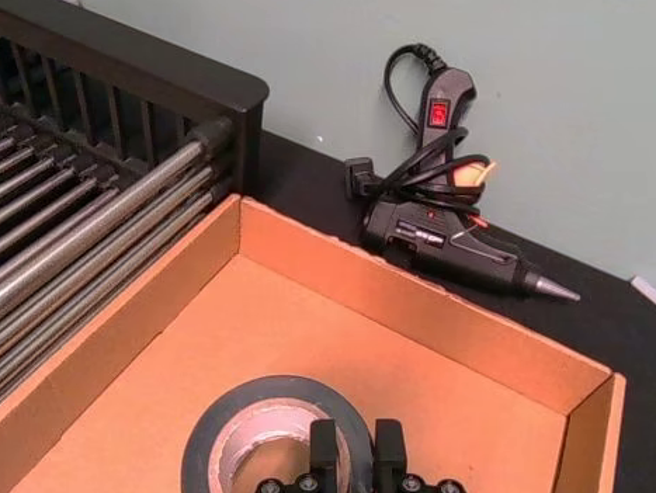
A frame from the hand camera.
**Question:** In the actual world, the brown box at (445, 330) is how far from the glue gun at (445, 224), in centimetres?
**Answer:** 6.5 centimeters.

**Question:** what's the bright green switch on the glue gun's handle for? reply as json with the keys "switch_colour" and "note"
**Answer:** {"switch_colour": "red", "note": "the switch on the handle is red, not green, and it looks like a power switch"}

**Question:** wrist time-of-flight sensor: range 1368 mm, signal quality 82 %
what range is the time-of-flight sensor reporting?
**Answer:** 1368 mm

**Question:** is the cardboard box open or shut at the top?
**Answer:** open

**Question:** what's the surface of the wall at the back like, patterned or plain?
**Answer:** plain, no pattern

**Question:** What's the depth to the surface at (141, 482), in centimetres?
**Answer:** 21.1 centimeters.

